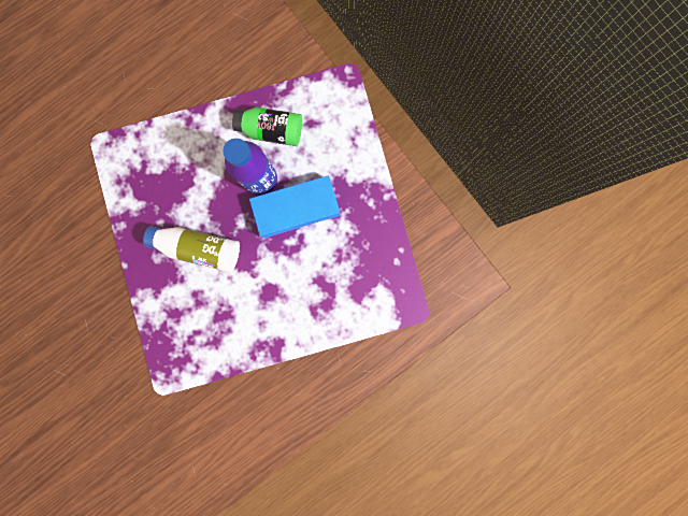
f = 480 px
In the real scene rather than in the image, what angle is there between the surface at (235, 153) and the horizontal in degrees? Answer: 0
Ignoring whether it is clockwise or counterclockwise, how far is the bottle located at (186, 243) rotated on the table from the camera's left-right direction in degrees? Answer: 13
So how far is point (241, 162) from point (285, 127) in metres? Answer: 0.132
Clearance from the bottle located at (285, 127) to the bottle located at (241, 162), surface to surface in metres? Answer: 0.024
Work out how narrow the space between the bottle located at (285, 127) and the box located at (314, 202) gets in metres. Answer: 0.055
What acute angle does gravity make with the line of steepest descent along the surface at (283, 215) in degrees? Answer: 90
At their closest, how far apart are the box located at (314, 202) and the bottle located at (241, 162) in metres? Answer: 0.006
